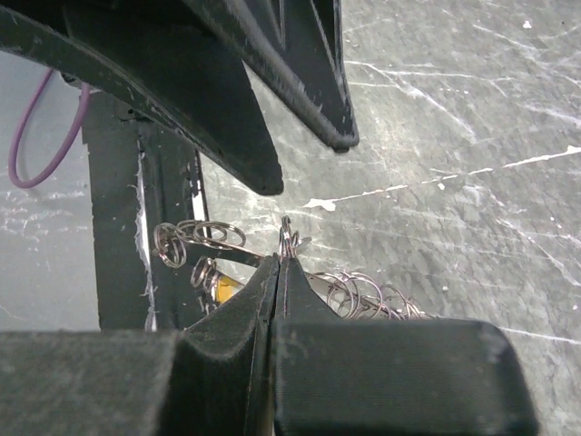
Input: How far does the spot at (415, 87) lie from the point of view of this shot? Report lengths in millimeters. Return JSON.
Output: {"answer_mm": 466}
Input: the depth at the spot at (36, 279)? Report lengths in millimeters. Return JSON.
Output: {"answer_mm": 405}
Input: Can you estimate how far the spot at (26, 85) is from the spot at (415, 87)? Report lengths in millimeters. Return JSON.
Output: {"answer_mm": 466}
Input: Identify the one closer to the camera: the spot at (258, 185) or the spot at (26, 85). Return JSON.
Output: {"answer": "spot at (258, 185)"}
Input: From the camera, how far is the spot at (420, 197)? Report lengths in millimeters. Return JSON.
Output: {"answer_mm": 425}
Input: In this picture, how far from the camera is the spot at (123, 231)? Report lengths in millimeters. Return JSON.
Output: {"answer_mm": 416}
